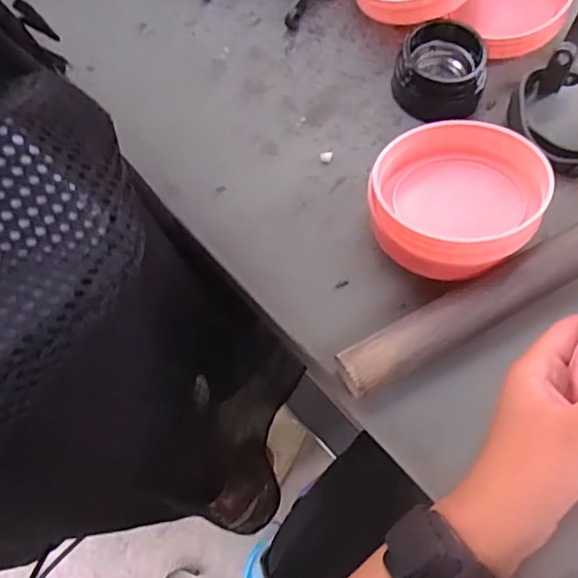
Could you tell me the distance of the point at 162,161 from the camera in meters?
0.367

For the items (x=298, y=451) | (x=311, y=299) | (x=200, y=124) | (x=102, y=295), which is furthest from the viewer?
(x=298, y=451)

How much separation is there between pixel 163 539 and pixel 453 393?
2.521 ft

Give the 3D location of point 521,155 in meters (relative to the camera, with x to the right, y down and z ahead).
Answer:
(0.134, -0.077, 0.324)

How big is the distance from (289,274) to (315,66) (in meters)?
0.162

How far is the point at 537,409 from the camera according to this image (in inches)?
9.78

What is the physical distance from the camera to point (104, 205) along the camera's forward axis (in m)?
0.164

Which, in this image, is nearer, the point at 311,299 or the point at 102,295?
the point at 102,295

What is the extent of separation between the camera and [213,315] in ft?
1.274

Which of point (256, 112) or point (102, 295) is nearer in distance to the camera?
point (102, 295)

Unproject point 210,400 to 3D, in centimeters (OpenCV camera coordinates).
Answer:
(-5.3, 7.8, 40.1)

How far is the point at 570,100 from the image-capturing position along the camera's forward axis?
39.5 cm

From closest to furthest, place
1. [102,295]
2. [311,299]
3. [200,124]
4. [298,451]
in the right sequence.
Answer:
[102,295], [311,299], [200,124], [298,451]

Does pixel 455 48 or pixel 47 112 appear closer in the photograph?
pixel 47 112

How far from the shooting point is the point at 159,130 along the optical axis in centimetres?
37.9

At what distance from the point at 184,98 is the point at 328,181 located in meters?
0.111

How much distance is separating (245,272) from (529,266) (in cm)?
16.3

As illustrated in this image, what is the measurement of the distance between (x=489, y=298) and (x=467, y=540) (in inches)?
4.97

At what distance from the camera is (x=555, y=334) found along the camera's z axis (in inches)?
10.62

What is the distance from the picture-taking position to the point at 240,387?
43.4 cm

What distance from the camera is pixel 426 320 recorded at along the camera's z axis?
0.299 m

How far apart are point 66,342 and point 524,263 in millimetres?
247

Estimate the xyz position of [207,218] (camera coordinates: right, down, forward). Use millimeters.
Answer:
(-48, -42, 360)
